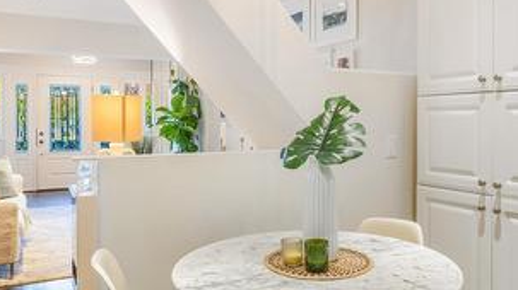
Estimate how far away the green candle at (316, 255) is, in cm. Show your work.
Endpoints: (316, 237), (316, 273)
Physical size ~ 12.3 cm
Size in pixels = 273 - 237 = 36 px
Focal length ~ 470 px
Distance = focal length * physical size / size in pixels = 470 * 12.3 / 36 = 160.6 cm
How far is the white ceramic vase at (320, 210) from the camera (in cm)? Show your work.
Endpoints: (326, 166), (329, 259)
Physical size ~ 34.0 cm
Size in pixels = sqrt((329 - 326)**2 + (259 - 166)**2) = 93 px
Distance = focal length * physical size / size in pixels = 470 * 34.0 / 93 = 171.8 cm
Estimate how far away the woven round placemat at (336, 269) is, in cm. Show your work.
Endpoints: (265, 266), (371, 263)
Physical size ~ 36.8 cm
Size in pixels = sqrt((371 - 265)**2 + (266 - 263)**2) = 106 px
Distance = focal length * physical size / size in pixels = 470 * 36.8 / 106 = 163.2 cm
